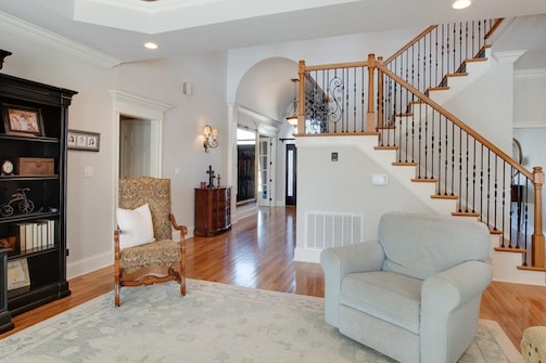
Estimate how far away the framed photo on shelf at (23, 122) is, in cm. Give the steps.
Edge pixels: (3, 120), (42, 120)
True span: about 35.6 cm
Span in the image = 42 - 3 = 39 px
Focal length: about 330 px
Distance = focal length * true span / span in the image = 330 * 35.6 / 39 = 301.2 cm
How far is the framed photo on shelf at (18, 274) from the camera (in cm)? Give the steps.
Edge pixels: (18, 258), (18, 289)
True span: about 28.2 cm
Span in the image = 289 - 258 = 31 px
Distance = focal length * true span / span in the image = 330 * 28.2 / 31 = 300.2 cm
